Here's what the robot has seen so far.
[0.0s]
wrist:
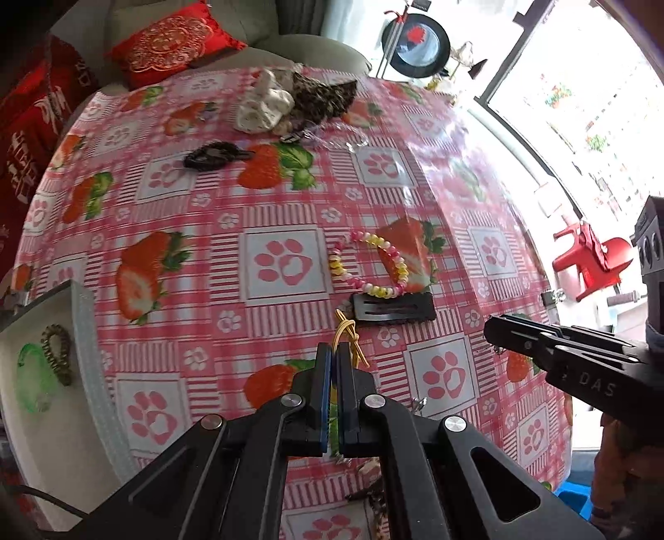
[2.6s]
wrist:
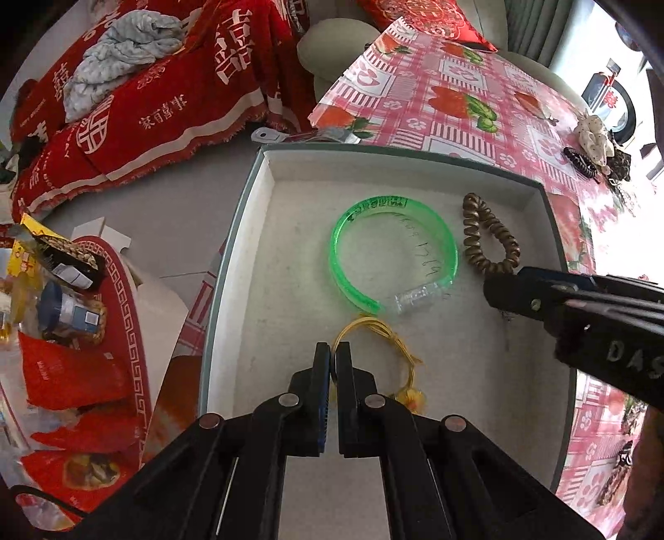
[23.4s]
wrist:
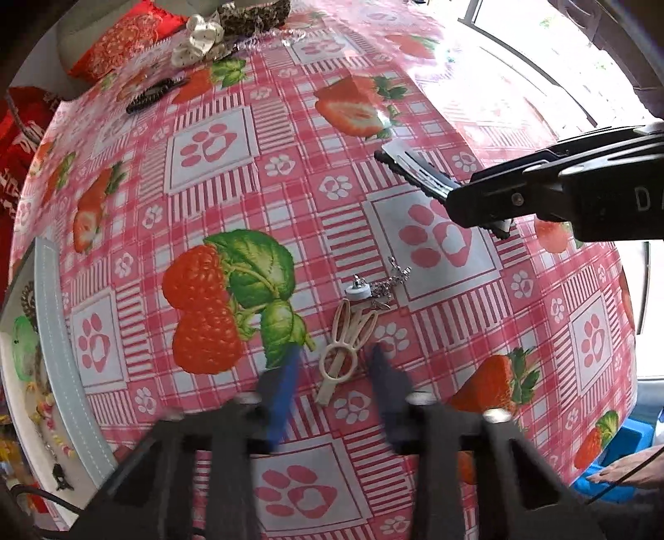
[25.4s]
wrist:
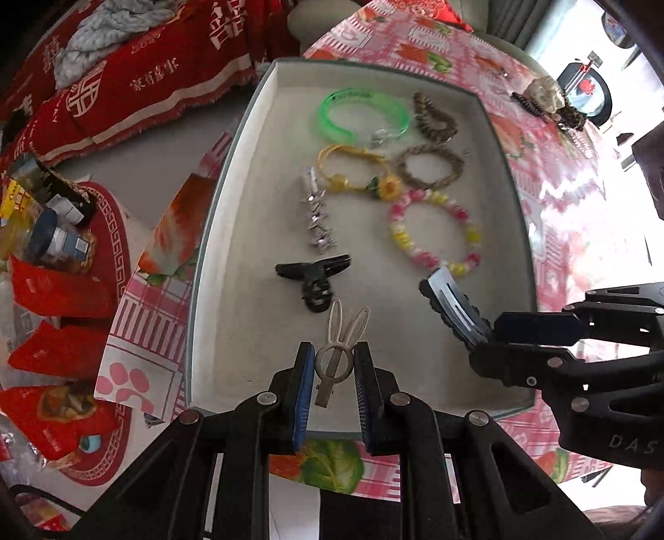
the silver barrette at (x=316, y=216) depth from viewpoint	15.8 cm
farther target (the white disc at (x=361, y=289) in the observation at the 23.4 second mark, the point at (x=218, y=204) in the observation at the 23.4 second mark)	the point at (x=218, y=204) in the observation at the 23.4 second mark
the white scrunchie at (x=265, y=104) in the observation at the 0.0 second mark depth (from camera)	24.6 cm
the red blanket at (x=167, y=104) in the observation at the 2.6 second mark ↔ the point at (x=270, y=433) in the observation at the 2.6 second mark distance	100.7 cm
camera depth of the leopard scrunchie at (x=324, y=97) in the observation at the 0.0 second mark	27.7 cm
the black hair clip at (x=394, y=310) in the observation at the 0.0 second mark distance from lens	21.4 cm
